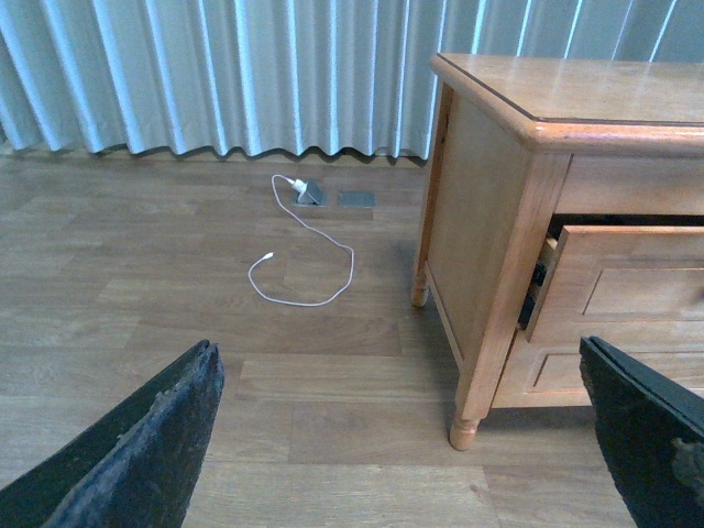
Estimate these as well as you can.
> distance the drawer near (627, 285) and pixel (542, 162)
Around 20.9 cm.
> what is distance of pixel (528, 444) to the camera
Around 70.6 cm.
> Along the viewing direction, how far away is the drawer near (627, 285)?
Around 50.3 cm.
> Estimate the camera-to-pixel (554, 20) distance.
Around 151.5 cm.
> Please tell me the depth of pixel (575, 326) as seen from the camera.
Around 53.7 cm.
